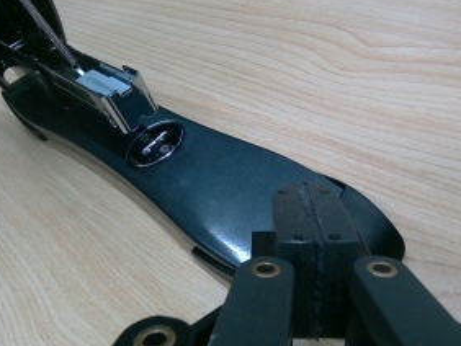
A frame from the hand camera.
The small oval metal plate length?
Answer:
about 26 mm
